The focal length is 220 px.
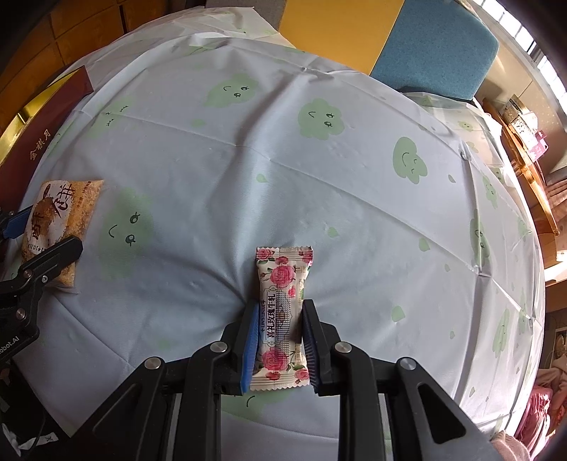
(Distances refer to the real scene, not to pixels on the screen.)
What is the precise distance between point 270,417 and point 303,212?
0.435 ft

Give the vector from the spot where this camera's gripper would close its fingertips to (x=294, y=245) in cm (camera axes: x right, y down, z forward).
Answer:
(0.9, -3.8, 0.6)

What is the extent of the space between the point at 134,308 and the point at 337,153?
189 millimetres

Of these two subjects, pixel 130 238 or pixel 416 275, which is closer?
pixel 130 238

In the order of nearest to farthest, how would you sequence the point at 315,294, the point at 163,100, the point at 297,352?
the point at 297,352, the point at 315,294, the point at 163,100

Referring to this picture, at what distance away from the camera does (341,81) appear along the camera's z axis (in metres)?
0.206

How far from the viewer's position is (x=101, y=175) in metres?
0.127

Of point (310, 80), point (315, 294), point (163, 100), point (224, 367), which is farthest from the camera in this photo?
point (310, 80)

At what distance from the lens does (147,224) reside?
0.124 metres

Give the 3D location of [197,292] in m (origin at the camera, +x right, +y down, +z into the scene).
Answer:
(-0.047, 0.026, 0.118)

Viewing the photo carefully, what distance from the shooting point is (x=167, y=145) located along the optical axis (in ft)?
0.471

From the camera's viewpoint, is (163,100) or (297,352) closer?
(297,352)

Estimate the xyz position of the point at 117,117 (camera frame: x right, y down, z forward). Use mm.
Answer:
(-164, -132, 146)

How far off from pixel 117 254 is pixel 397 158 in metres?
0.248

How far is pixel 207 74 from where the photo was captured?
179mm

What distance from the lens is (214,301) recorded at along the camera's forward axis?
0.118m

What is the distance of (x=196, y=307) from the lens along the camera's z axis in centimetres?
11.5

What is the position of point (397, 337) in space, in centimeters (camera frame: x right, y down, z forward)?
(8.2, 6.3, 12.6)

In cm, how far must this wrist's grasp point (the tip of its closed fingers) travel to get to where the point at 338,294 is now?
3.7

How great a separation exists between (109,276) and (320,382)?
5.31 inches

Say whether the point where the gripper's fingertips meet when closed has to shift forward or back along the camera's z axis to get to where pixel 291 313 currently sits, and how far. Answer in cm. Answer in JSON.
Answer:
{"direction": "back", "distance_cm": 1.9}

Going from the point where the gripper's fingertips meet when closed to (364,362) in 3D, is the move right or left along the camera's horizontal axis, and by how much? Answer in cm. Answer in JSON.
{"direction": "right", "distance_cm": 3.0}

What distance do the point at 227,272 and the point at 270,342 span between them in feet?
0.154

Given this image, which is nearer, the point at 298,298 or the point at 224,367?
the point at 224,367

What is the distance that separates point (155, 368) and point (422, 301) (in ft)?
0.566

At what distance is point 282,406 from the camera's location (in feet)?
0.335

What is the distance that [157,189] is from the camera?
0.132 metres
